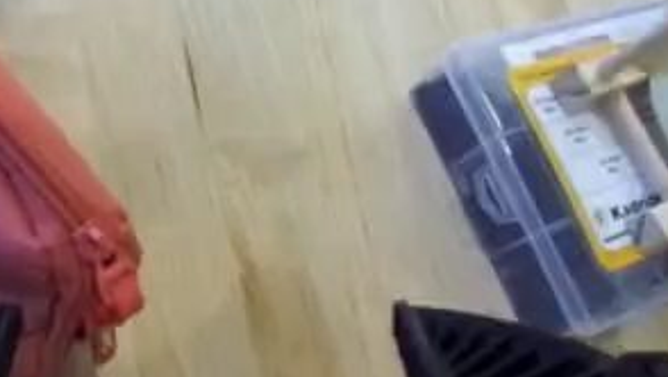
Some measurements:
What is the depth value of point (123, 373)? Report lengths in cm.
27.2 centimetres
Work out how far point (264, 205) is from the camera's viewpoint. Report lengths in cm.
32.8 centimetres
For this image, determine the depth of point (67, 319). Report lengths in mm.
216 millimetres
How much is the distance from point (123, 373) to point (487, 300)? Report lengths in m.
0.166 metres
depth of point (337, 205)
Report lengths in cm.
34.6 centimetres
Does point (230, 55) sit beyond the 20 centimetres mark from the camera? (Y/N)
Y
